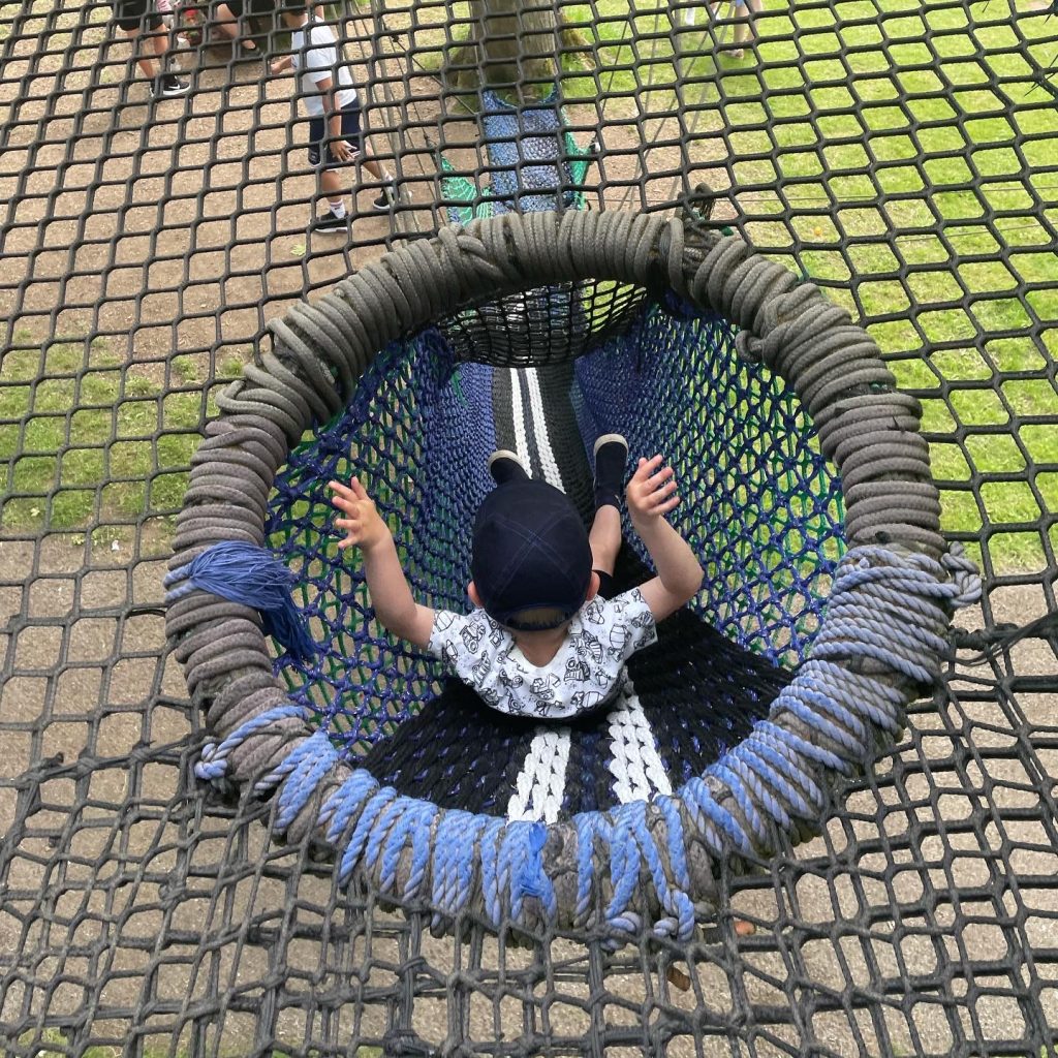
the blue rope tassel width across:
0.07 m
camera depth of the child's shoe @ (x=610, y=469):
2.49 m
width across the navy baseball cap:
0.16 m
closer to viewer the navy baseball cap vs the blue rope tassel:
the blue rope tassel
